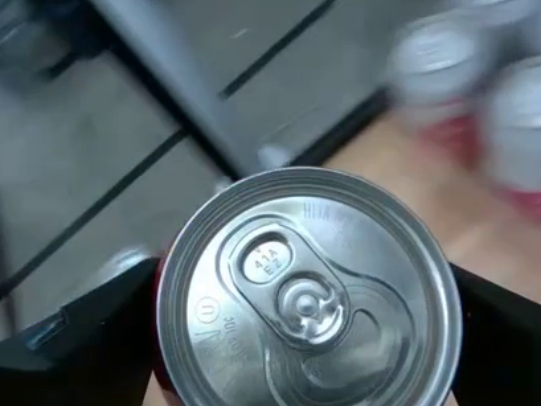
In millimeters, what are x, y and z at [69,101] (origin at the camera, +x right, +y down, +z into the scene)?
(-1158, -586, 2384)

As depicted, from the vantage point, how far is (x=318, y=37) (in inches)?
71.54

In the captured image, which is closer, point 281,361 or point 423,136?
point 281,361

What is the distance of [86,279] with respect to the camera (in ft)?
5.372

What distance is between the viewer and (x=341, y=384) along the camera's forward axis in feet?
0.262

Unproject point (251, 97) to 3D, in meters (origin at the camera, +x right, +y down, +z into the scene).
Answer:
(-0.081, -0.442, 1.795)

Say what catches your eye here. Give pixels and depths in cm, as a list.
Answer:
- red can (310, 311): 8.3 cm

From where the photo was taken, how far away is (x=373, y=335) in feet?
0.272

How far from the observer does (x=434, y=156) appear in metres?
0.414

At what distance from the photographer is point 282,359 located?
81 millimetres

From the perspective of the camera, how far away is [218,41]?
209.5cm

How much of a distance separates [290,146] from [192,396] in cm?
152.4

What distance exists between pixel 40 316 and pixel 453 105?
69.69 inches

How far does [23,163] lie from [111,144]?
0.660m

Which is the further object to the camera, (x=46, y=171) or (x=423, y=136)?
(x=46, y=171)

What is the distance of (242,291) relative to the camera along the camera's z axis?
0.084 meters

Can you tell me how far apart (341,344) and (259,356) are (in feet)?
0.052
